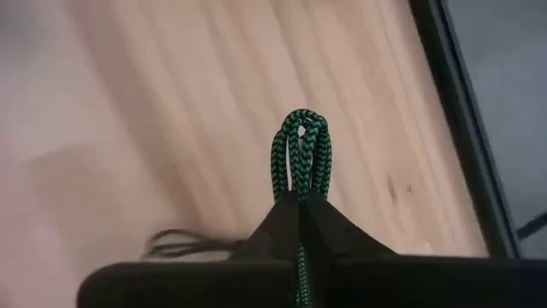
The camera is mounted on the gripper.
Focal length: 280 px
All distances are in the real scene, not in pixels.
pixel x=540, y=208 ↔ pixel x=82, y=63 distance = 1.769m
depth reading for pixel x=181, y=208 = 0.215m
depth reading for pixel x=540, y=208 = 1.263m
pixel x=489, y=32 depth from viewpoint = 1.160m
